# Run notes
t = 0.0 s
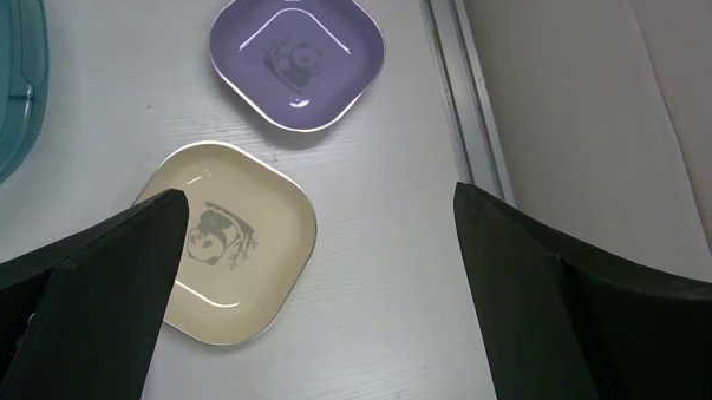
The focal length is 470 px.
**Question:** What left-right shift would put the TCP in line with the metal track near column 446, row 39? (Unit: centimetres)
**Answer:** right: 12.8cm

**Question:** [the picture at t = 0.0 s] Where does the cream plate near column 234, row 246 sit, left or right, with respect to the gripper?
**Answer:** left

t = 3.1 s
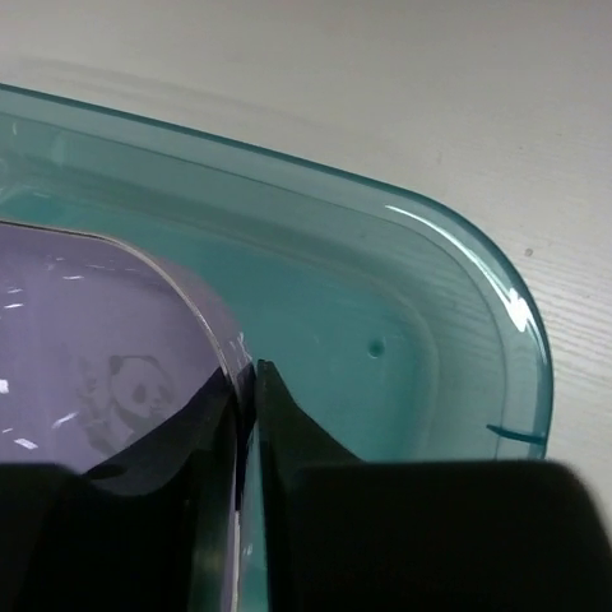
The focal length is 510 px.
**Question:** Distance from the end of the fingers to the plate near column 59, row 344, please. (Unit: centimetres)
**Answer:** 8.6cm

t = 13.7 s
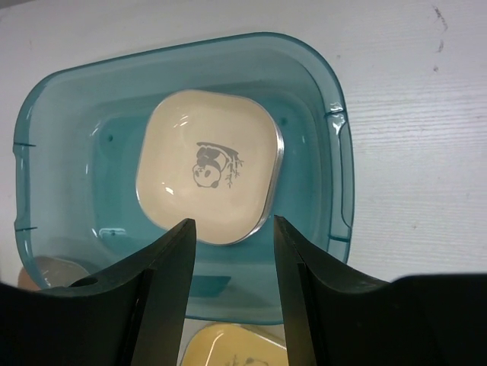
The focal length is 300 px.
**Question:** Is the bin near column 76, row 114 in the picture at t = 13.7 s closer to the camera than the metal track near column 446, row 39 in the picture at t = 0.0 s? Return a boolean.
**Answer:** true

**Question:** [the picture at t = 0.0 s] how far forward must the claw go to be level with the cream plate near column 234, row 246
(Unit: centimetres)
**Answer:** 10.7cm

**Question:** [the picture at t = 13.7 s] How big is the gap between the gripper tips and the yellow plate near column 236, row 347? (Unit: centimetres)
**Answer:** 25.8cm

